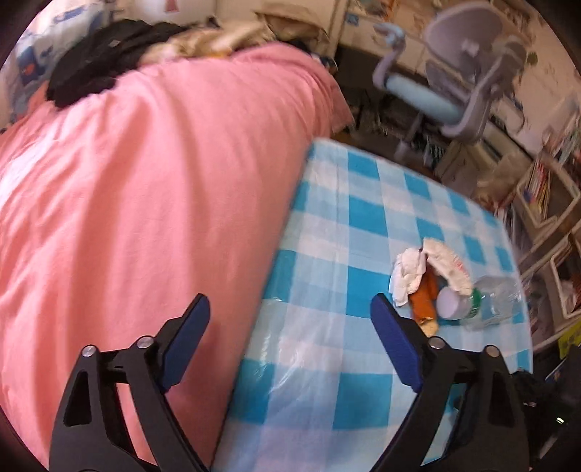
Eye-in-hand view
**Question:** what is distance of the pink cover at [145, 181] to the camera
(in centimetres) Return JSON.
**Answer:** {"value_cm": 18.1}

**Question:** Work out how far the point at [376, 394] is from the camera's viewpoint. (in centimetres) Return JSON.
**Answer:** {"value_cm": 15.3}

**Question:** Compared with the tissue at [445, 264], is the point at [471, 242] farther from the camera? Return JSON.
**Answer:** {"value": true}

**Question:** Can you tell how far the point at [397, 88] is from the camera, in centimetres? Return JSON.
**Answer:** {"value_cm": 54.1}

